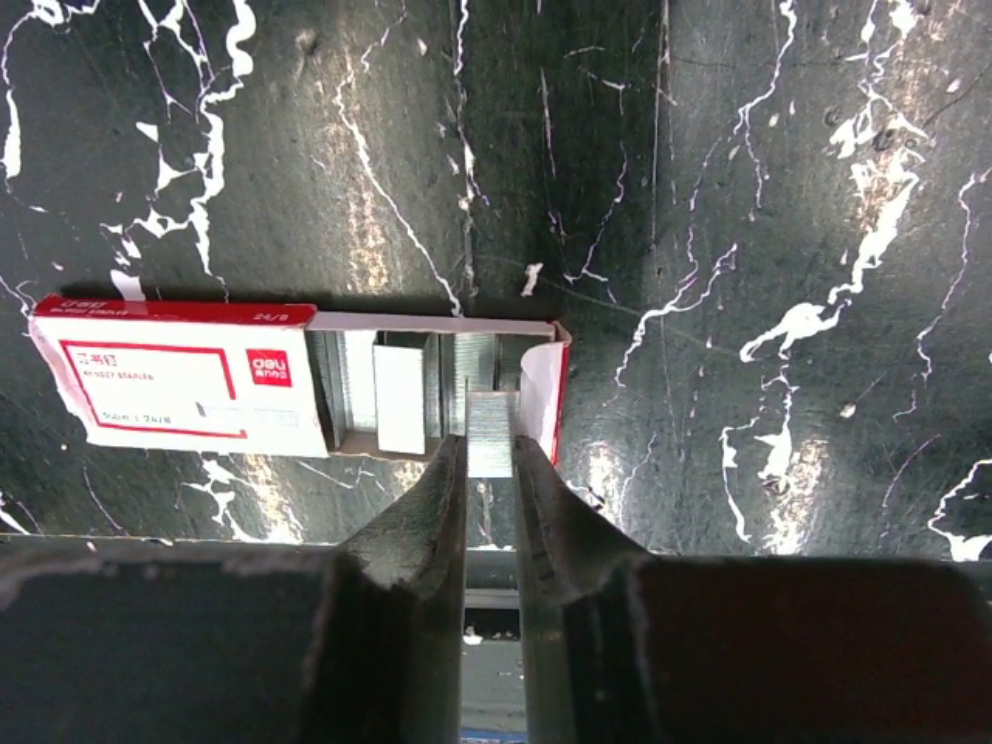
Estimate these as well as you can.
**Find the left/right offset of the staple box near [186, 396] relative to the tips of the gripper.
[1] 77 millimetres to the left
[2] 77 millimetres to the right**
[1] 77 millimetres to the left

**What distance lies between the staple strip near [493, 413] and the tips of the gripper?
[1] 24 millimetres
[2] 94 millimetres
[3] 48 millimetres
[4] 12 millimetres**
[4] 12 millimetres

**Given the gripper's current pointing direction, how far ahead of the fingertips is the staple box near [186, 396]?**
13 millimetres

